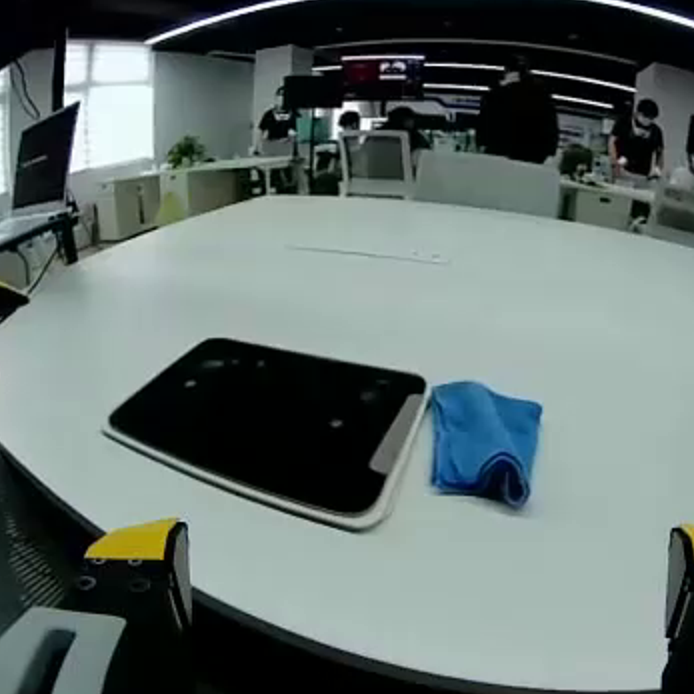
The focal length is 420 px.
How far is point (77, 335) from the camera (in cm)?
39.7
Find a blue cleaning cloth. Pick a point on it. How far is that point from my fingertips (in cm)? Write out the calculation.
Where the fingertips would meet: at (443, 513), depth ≈ 12.8 cm
Blue cleaning cloth: at (489, 431), depth ≈ 25.2 cm
Forward = object depth − fingertip depth = 25.2 − 12.8 = 12.4 cm
Right of the fingertips ≈ 3.8 cm
Down from the fingertips ≈ 0.0 cm
Distance = √(forward² + right² + down²) = √(12.4² + 3.8² + 0.0²) = 13.0 cm
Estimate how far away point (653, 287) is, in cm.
63.6
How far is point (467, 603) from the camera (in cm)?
17.4
